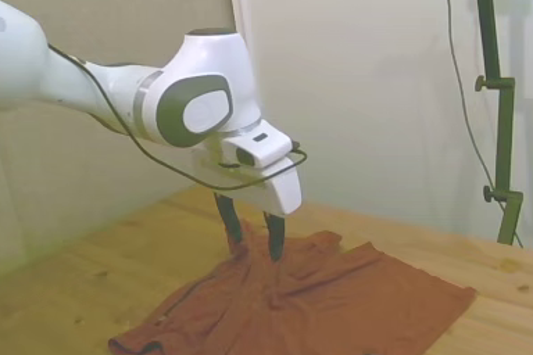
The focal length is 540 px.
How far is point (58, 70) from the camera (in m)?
0.636
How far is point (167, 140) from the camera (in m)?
0.652
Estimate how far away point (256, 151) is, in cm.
71.3
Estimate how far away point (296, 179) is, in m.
0.740
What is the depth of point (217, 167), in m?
0.813
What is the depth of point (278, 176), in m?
0.719
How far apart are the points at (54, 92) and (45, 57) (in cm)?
12.8
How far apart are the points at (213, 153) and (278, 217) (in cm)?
13.3
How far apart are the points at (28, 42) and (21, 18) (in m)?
0.024
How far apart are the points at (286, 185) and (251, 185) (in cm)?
6.0
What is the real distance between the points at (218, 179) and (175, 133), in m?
0.191
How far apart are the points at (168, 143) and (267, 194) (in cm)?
16.4
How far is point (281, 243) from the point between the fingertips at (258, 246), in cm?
5.5
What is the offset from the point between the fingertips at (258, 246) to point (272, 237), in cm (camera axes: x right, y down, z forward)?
2.3, -2.6, -5.9
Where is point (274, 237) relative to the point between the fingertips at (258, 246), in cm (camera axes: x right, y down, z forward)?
2.5, -2.6, -5.9
